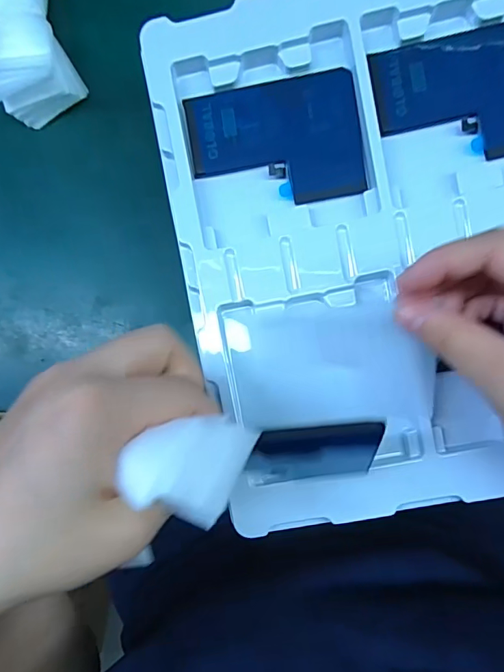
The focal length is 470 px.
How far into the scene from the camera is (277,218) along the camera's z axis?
26.6 cm

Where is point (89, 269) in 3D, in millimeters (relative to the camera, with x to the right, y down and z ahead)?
(-108, -43, 314)

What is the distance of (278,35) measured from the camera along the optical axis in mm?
270

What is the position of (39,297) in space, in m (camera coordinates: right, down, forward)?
(-0.143, -0.024, 0.314)

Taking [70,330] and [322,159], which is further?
[70,330]

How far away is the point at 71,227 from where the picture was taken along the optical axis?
1.044 ft

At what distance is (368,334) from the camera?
26.0cm

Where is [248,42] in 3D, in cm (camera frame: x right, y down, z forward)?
(-0.3, -15.1, 27.1)

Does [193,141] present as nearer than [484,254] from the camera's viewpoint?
No

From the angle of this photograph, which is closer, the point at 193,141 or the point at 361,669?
the point at 361,669

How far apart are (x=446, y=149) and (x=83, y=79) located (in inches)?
8.99

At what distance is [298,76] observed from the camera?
277mm

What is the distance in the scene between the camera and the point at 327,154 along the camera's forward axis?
27.0cm

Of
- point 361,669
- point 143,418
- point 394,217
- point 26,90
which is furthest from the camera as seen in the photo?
point 26,90

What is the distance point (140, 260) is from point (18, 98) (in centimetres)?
12.0

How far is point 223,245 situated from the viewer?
0.855 ft

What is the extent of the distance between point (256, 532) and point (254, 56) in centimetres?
25.5

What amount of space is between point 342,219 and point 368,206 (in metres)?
0.016

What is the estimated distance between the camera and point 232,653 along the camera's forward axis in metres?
0.193

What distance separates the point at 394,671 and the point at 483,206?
230 mm

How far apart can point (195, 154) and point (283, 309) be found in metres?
0.098

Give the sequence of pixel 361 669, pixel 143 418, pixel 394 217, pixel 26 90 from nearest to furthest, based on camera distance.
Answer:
pixel 143 418 < pixel 361 669 < pixel 394 217 < pixel 26 90

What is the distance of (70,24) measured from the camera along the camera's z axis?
325 millimetres
